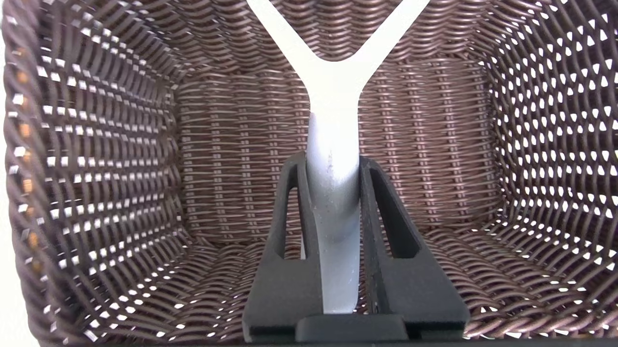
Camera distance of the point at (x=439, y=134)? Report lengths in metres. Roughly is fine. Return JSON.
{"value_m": 0.23}
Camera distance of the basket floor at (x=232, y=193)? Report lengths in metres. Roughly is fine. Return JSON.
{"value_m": 0.22}
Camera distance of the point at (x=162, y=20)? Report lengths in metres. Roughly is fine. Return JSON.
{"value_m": 0.18}
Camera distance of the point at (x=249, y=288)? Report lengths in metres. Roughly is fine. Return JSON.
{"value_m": 0.18}
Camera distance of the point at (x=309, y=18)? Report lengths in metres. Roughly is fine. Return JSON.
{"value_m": 0.18}
